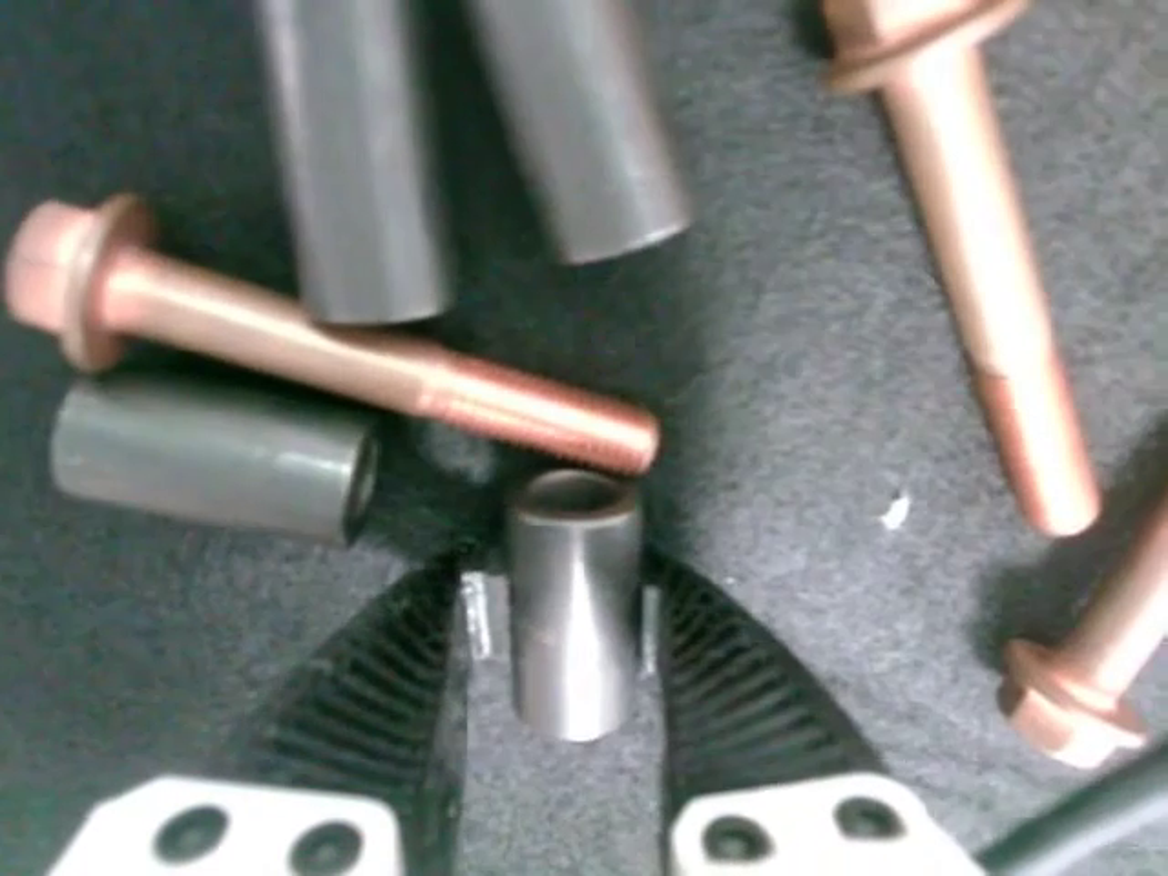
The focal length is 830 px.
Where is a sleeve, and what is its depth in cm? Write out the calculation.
Position in the image: (575, 630)
Edges: (574, 469), (574, 741)
Apparent size = 741 - 469 = 272 px
True size ≈ 4.0 cm
Depth = focal length × true size / apparent size = 830 × 4.0 / 272 = 12.2 cm
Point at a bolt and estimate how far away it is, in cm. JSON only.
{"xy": [331, 349], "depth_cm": 11.9}
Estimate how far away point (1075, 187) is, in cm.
12.0
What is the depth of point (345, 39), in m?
0.101
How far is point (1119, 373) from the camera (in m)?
0.129
